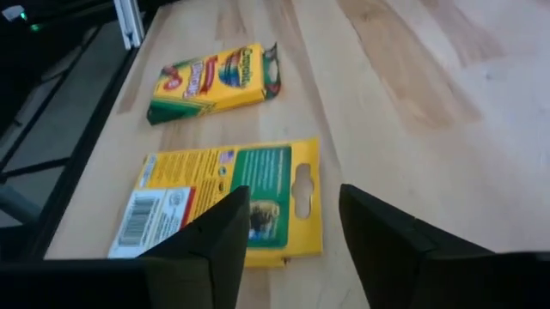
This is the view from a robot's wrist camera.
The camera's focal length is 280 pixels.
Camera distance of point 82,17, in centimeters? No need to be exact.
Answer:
41 centimeters.
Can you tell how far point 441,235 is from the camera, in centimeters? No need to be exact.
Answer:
7 centimeters.
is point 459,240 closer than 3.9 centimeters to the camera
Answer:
No.
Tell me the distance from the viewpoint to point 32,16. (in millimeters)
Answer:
425 millimeters.
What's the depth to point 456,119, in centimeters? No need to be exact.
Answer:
16 centimeters.
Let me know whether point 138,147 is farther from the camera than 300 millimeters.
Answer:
No.
